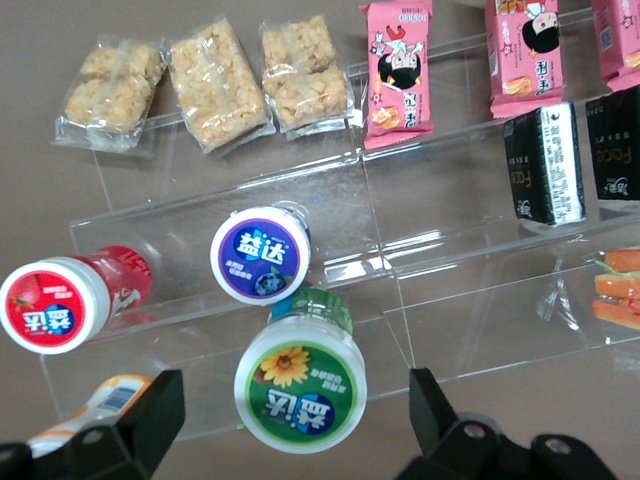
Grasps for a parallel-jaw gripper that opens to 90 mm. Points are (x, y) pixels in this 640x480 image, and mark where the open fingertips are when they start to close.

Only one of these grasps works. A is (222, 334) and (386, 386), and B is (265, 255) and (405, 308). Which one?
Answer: A

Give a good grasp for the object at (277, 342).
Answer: [[225, 350], [384, 372]]

